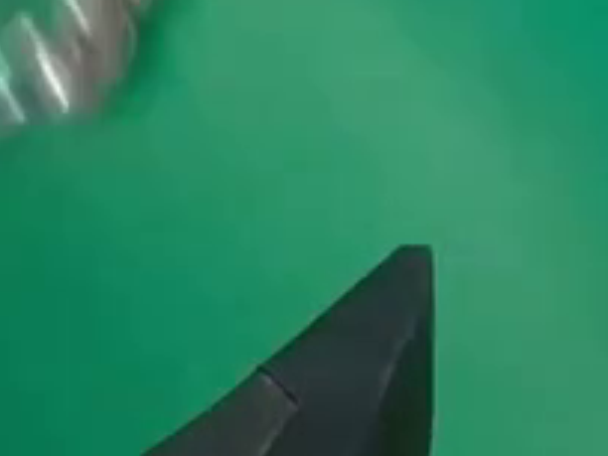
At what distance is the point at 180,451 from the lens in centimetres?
6.7

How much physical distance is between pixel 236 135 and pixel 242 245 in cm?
4.9

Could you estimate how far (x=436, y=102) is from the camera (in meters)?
0.34

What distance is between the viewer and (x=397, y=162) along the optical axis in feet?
1.10

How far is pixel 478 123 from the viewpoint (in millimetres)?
324

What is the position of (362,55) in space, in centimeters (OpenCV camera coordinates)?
(2.3, -6.6, 36.5)

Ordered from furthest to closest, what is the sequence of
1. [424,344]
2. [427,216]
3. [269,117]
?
[269,117]
[427,216]
[424,344]

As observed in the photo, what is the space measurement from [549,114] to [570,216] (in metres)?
0.04

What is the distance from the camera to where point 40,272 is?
1.346 feet

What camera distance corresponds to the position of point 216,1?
0.42 m

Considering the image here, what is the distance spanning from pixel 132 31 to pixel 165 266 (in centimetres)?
12.2

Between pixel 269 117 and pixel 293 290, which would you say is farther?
pixel 269 117

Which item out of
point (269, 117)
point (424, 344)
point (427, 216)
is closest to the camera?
point (424, 344)

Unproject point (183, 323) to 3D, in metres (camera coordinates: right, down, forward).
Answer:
(-0.041, 0.033, 0.360)

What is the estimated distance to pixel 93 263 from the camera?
1.300 feet

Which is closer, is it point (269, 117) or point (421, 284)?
point (421, 284)

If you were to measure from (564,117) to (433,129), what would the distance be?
0.05m

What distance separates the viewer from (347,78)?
365 mm

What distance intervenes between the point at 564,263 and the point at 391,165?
0.08 meters

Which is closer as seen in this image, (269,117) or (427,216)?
(427,216)

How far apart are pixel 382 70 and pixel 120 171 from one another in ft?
0.40

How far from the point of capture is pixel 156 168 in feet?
1.31

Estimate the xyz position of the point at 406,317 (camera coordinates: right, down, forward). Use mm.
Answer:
(9, 8, 85)
